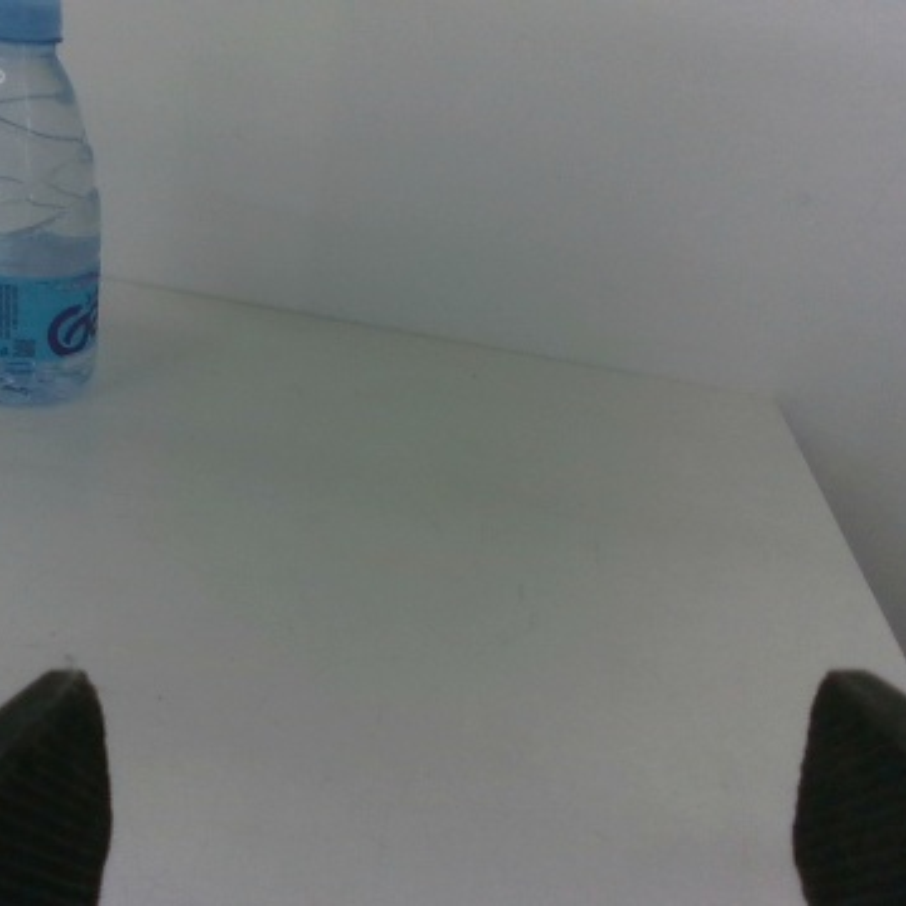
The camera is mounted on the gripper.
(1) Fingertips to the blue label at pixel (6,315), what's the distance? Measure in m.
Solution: roughly 0.409 m
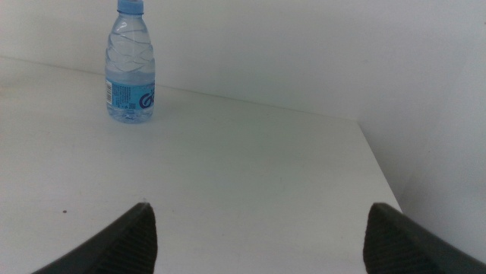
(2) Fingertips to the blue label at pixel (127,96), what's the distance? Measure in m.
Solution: roughly 0.410 m
